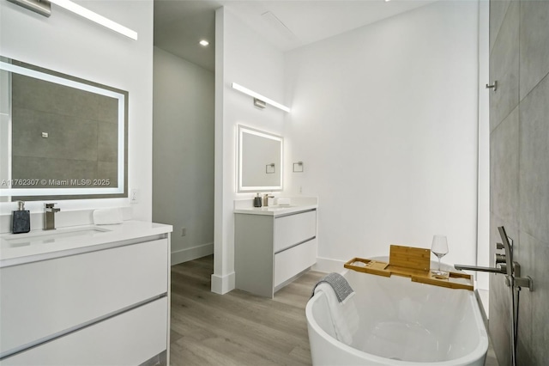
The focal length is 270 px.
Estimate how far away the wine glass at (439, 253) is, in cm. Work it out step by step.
Edges: (439, 234), (439, 276)
Real size ≈ 28.7 cm
Size in pixels = 276 − 234 = 42 px
Distance = focal length × real size / size in pixels = 270 × 28.7 / 42 = 184.5 cm
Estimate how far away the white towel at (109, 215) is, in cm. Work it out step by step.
Edges: (92, 217), (122, 215)
Real size ≈ 20.0 cm
Size in pixels = √((122 − 92)² + (217 − 215)²) = 30 px
Distance = focal length × real size / size in pixels = 270 × 20.0 / 30 = 180.0 cm
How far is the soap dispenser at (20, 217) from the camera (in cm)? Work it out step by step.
Edges: (20, 200), (20, 233)
Real size ≈ 18.1 cm
Size in pixels = 233 − 200 = 33 px
Distance = focal length × real size / size in pixels = 270 × 18.1 / 33 = 148.1 cm
